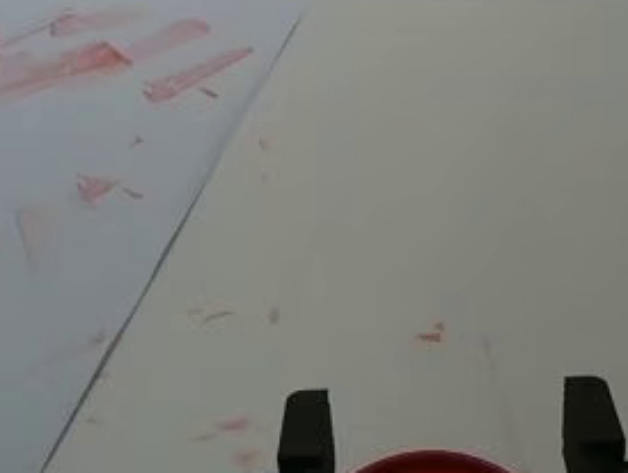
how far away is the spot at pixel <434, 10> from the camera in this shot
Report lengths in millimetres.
341 millimetres
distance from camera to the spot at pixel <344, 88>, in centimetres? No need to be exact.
31 centimetres
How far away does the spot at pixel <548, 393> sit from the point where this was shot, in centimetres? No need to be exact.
24 centimetres
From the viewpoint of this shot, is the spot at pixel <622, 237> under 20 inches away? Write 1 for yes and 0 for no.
1
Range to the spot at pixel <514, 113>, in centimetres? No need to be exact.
31 centimetres
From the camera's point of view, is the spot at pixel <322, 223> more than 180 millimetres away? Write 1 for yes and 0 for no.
1
